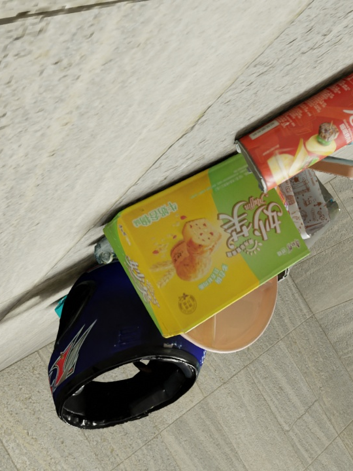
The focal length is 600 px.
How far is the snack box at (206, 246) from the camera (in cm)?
73.9
